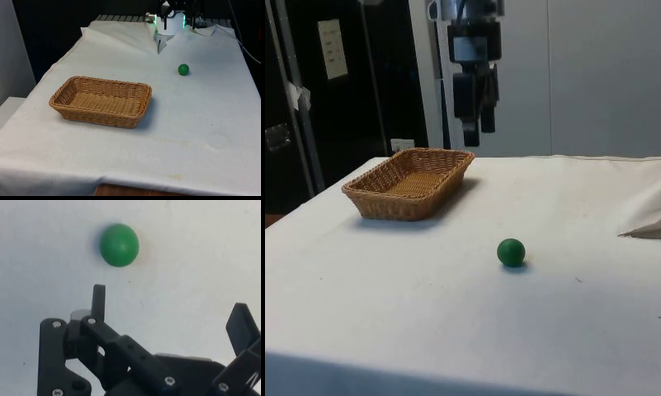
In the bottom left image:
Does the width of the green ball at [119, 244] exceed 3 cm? yep
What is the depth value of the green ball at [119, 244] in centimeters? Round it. ~38 cm
